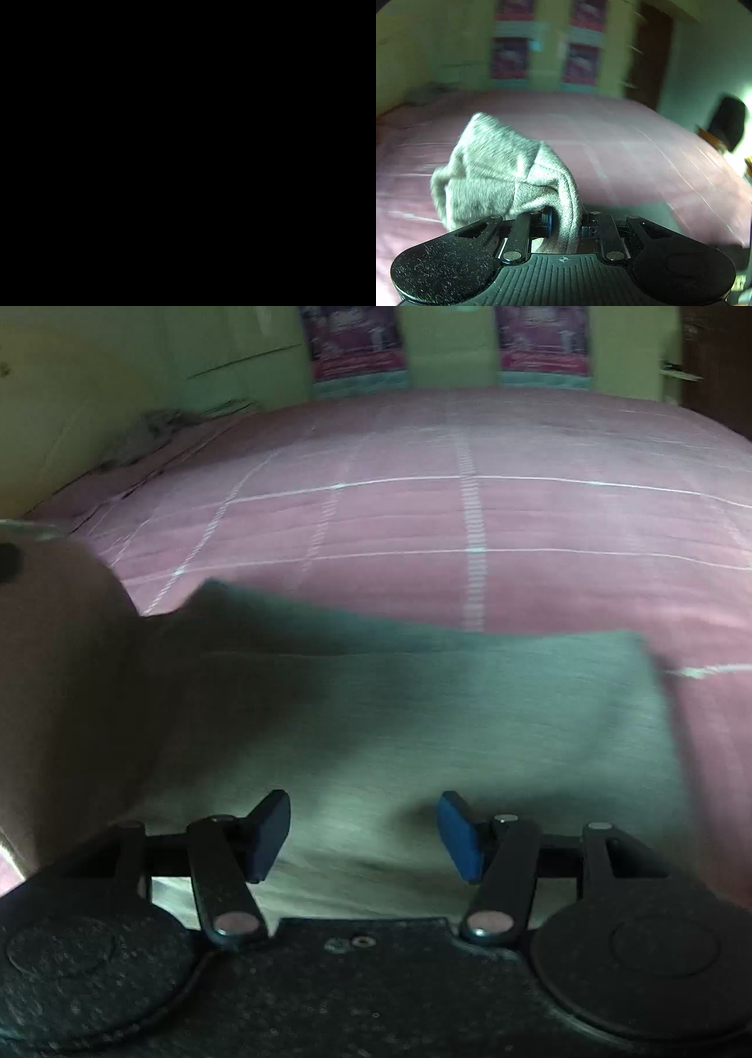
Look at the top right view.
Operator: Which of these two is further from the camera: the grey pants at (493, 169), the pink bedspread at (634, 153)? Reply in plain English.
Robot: The pink bedspread.
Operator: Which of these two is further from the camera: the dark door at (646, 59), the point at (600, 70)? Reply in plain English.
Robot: The dark door at (646, 59).
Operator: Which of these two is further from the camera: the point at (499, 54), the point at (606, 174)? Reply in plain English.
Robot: The point at (499, 54).
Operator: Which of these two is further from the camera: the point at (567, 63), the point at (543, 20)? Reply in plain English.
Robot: The point at (567, 63).
